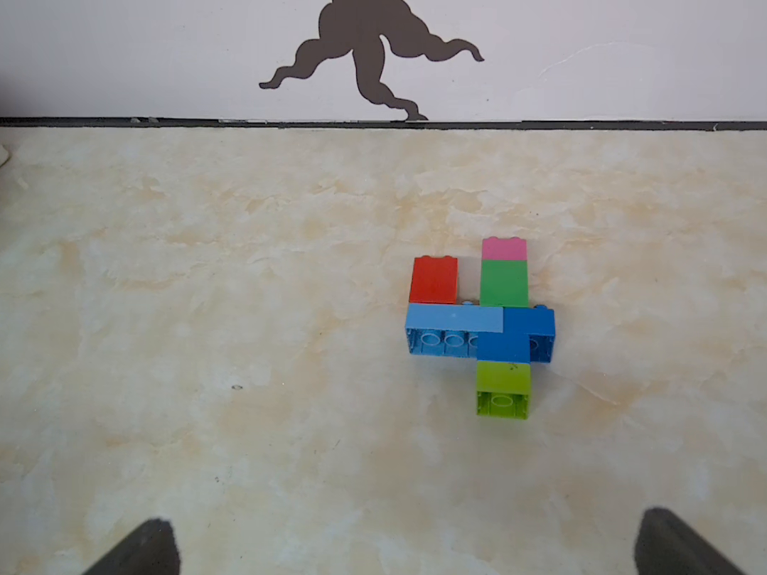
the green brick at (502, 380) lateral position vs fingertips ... 2 inches to the right.
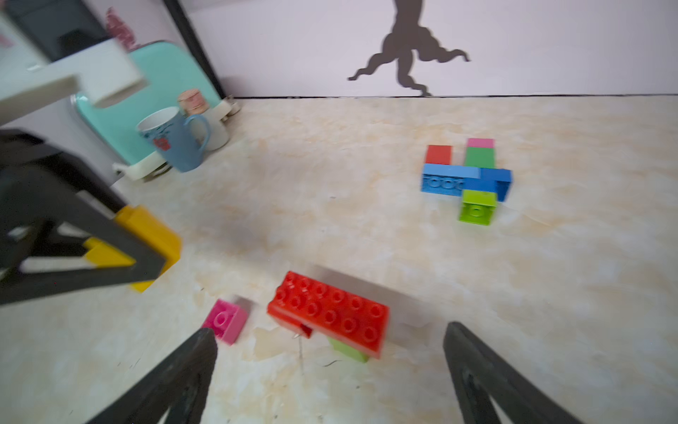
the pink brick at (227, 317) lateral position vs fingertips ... 4 inches to the left.
